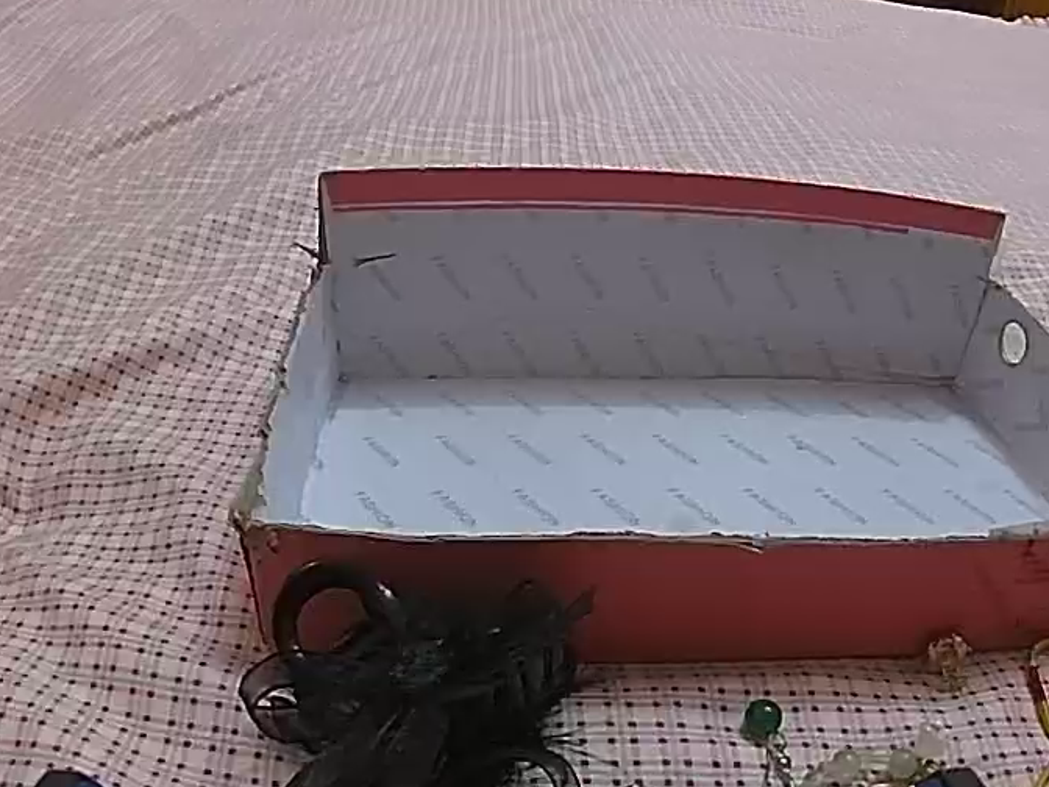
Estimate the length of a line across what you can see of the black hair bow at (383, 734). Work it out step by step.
Real span ~ 7.7 cm
Endpoints: (257, 724), (566, 750)
Span in the image = sqrt((566 - 257)**2 + (750 - 724)**2) = 310 px
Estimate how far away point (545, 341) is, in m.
0.381
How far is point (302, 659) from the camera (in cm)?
22.2
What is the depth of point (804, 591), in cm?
24.1
